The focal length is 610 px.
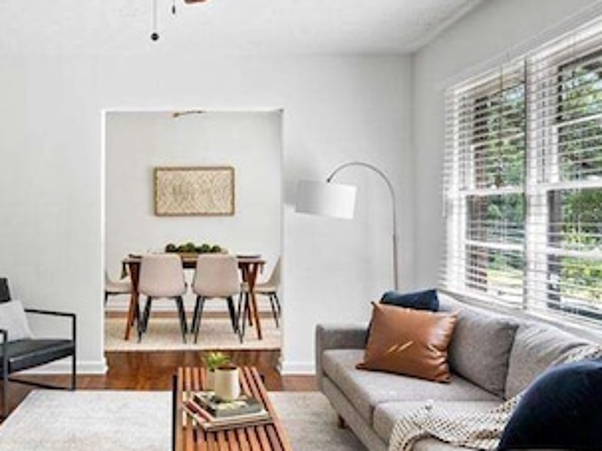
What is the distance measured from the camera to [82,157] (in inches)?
182

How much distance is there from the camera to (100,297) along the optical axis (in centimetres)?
467

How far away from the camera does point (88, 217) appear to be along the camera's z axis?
15.2 ft

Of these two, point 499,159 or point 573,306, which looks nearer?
point 573,306

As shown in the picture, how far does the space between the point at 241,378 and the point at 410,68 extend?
10.4ft

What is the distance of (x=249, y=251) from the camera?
746 cm

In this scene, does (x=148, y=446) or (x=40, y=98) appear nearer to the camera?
(x=148, y=446)

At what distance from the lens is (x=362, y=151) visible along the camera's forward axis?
5092mm

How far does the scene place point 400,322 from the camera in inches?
137

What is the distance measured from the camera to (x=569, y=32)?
3.10 metres

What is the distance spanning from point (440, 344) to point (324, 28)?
225 cm

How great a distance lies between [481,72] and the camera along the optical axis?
3.98 m

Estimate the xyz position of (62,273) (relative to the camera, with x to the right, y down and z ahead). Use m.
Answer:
(-1.91, 0.38, 4.61)

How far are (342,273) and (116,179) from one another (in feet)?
11.3

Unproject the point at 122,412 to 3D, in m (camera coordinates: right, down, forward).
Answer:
(-1.14, 1.19, 3.75)

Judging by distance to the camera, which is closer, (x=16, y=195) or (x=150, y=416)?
(x=150, y=416)

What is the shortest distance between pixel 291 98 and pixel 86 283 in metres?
2.22

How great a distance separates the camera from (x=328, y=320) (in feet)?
16.5

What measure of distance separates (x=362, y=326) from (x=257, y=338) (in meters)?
2.38

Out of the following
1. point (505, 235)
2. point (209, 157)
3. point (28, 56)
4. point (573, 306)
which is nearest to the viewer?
point (573, 306)

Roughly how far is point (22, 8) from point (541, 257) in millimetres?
3282

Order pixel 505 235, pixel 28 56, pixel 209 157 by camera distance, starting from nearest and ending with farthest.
pixel 505 235 → pixel 28 56 → pixel 209 157

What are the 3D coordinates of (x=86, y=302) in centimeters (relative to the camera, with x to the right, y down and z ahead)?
(-172, 62, 464)
